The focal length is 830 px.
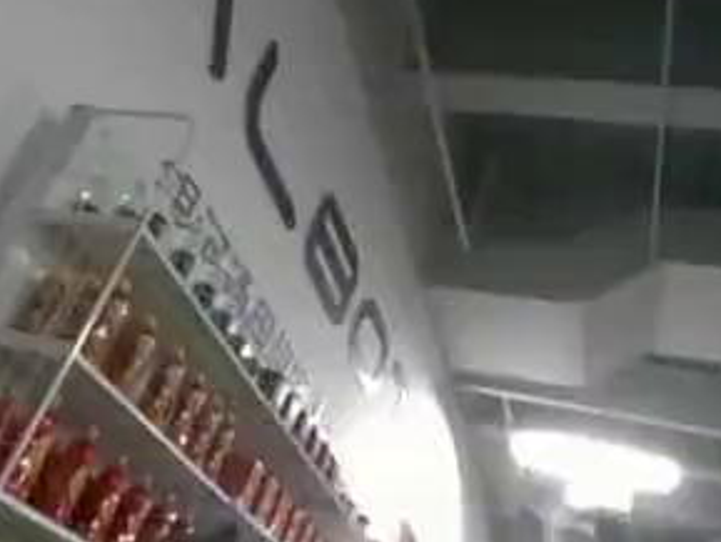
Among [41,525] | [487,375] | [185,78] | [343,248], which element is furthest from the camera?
[487,375]

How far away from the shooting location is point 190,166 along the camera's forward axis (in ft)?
8.71

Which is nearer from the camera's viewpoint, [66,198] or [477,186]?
[66,198]

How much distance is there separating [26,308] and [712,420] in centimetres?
500.3

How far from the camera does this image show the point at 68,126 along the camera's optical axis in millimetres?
2093

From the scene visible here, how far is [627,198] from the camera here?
5.08m

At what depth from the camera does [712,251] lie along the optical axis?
4.69 m

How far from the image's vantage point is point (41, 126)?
6.727 feet

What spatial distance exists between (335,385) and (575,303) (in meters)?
1.59

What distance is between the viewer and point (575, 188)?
17.089ft

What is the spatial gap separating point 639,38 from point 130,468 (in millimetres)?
3020

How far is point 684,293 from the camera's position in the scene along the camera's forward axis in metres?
4.94

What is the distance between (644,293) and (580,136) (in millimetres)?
1021

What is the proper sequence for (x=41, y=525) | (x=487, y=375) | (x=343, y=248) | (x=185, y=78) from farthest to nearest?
(x=487, y=375) → (x=343, y=248) → (x=185, y=78) → (x=41, y=525)

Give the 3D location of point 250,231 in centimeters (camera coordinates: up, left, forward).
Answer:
(14.0, 39.7, 304.9)

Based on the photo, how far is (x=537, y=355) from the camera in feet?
17.44

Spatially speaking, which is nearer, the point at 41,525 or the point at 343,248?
the point at 41,525

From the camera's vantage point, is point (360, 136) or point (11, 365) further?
point (360, 136)

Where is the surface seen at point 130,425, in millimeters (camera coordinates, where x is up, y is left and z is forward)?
(-355, 525, 1883)

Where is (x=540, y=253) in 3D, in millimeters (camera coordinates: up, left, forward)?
(100, -1083, 4980)

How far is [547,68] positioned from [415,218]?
120.7 centimetres

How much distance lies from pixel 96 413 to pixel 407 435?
3462 mm

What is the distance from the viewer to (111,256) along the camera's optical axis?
1.90 m
